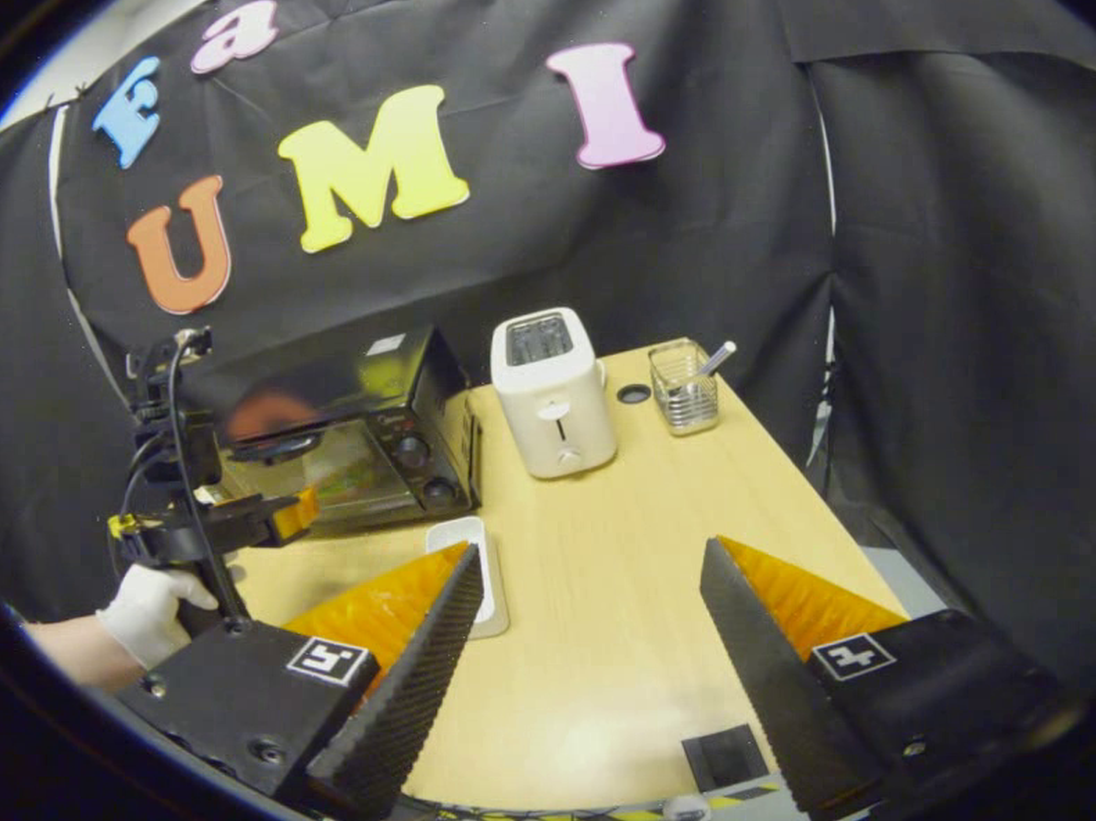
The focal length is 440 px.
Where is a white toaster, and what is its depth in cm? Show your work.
Pixel: (547, 370)
Endpoints: (503, 406), (603, 379)
Span in pixels = sqrt((603 - 503)^2 + (406 - 379)^2) = 104 px
Physical span ≈ 12.7 cm
Depth = focal length * physical span / span in pixels = 440 * 12.7 / 104 = 53.7 cm
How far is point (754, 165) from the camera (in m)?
0.786
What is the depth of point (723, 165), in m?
0.776
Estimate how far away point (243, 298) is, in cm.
77.1
